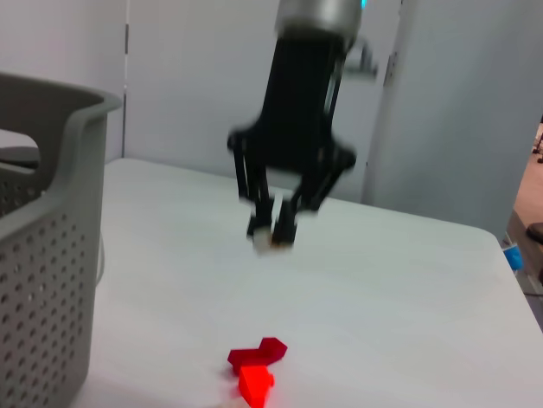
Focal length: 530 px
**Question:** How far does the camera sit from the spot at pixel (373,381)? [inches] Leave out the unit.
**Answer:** 16.0

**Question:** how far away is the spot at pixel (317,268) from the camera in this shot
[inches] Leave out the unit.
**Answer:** 22.8

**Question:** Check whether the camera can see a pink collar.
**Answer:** no

